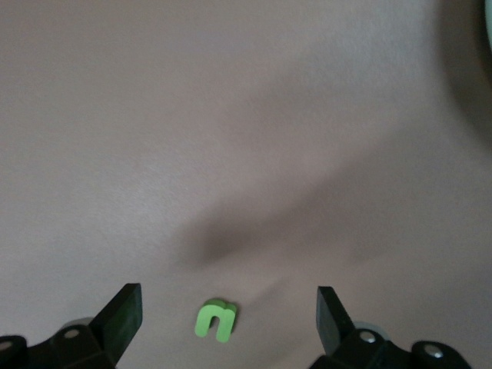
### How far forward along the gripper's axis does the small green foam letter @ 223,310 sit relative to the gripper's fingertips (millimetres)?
roughly 26 millimetres

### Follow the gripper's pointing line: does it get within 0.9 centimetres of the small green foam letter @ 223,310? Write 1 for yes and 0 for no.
0

